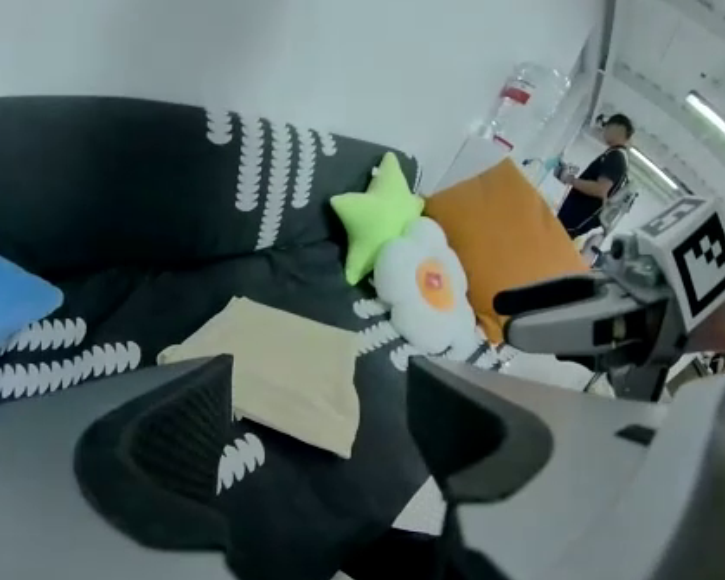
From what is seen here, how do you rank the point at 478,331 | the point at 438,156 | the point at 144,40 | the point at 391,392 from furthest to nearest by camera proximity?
the point at 438,156 > the point at 478,331 > the point at 391,392 > the point at 144,40

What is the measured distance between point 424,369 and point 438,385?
1.0 centimetres

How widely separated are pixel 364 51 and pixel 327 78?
0.378ft

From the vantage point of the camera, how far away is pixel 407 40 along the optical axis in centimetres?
48.0

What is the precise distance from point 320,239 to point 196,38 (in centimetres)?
52.4

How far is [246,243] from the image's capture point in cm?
51.6

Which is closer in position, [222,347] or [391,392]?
[222,347]

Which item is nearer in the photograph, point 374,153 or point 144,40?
point 144,40

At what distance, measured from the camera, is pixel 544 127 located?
0.947 metres

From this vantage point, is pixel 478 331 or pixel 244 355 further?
pixel 478 331

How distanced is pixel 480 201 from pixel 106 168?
932 millimetres

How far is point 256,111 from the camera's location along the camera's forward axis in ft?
1.328

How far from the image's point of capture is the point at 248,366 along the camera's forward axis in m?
0.380

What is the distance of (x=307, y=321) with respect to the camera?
1.591 feet

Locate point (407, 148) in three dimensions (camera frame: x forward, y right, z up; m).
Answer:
(0.827, 0.171, 0.487)

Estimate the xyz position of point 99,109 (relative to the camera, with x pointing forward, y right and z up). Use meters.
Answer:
(0.198, -0.369, 0.239)

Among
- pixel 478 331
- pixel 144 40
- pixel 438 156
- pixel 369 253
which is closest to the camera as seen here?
pixel 144 40

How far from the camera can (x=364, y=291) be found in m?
0.645

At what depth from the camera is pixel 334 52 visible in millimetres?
404

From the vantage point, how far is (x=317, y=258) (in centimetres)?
63.6

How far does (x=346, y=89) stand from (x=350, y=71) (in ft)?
0.138

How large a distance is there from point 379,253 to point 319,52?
1.534 feet

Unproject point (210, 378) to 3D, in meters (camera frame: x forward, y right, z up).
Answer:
(0.075, -0.047, -0.030)
